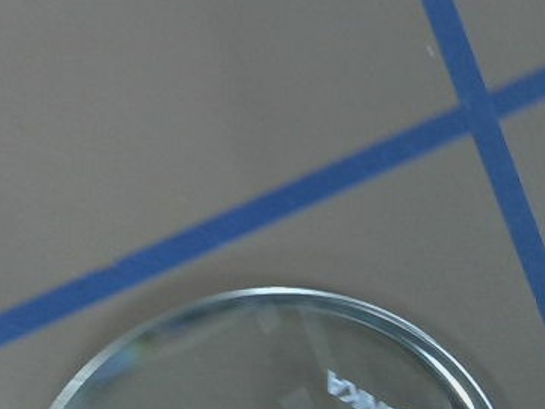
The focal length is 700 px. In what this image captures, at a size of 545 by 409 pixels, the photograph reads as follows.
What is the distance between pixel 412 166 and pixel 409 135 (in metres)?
0.011

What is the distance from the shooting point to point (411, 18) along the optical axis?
235 mm

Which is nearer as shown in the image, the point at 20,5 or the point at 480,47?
the point at 20,5

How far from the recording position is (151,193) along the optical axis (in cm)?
22.9

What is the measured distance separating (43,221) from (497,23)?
0.165 metres

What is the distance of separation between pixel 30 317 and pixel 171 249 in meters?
0.051

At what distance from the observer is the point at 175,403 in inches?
9.50

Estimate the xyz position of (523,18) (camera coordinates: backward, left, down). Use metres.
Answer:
(-0.240, -0.084, -0.063)

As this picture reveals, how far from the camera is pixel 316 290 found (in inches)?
9.57

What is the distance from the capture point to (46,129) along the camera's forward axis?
0.223 m

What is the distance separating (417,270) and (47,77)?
0.139 meters

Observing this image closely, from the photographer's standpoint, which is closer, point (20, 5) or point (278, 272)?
point (20, 5)

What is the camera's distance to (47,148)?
223mm

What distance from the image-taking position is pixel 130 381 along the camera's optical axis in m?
0.238

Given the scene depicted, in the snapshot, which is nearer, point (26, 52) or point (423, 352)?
point (26, 52)

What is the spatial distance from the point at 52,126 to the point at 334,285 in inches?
4.27

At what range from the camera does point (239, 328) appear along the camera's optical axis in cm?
24.2

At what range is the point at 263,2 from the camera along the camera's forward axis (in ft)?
0.746

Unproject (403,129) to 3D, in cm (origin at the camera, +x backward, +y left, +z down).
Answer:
(-23.8, -4.4, -2.6)

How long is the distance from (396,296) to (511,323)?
4.2cm

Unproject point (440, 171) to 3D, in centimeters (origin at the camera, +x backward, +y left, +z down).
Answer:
(-24.2, -5.7, -1.1)
